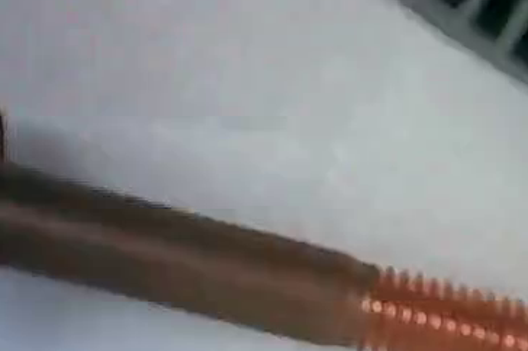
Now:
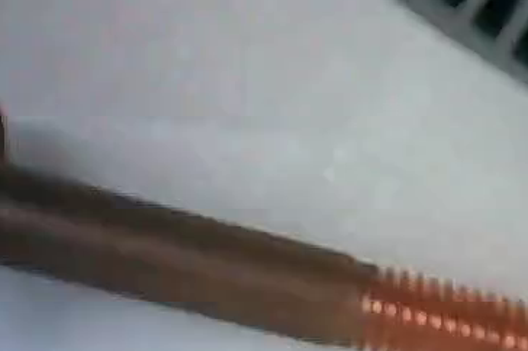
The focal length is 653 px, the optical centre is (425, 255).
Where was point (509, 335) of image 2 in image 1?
[509, 335]
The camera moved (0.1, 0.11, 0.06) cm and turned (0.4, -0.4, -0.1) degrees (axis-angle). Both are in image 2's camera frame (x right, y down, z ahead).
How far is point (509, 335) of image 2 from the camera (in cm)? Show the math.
Same point in image 1: (509, 335)
Lens distortion: small
Corrected for the turn = (509, 335) rotated by (-0.4, 0.4, 0.1) degrees = (514, 340)
Shift in x = 514 − 509 = 5 px, too small to triangulate
Depth ≈ 13.8 cm
